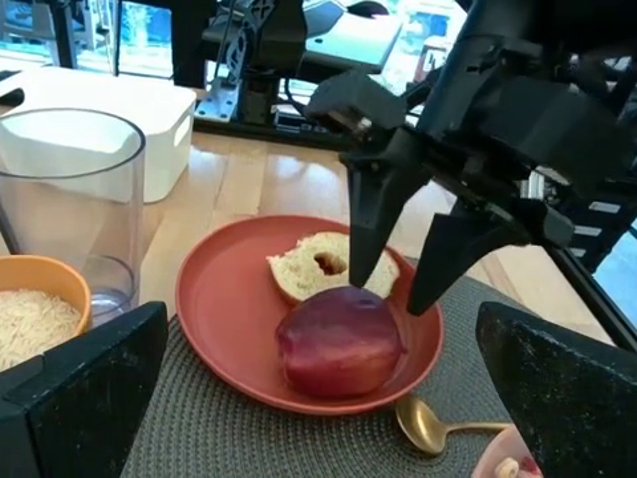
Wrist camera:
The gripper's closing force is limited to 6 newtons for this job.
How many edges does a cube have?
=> 12 edges
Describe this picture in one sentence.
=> A black robot gripper reaches over a table setting where a reddish plate holds a dark-red fruit and a piece of bagel, with a clear cup and a bowl of rice nearby.
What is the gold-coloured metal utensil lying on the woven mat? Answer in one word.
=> Spoon
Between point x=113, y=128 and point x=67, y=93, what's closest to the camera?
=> point x=113, y=128
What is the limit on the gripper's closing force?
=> 6 newtons
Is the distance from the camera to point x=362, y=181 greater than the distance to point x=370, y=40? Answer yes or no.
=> no
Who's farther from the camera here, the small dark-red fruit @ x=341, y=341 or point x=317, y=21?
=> point x=317, y=21
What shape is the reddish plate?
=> Round
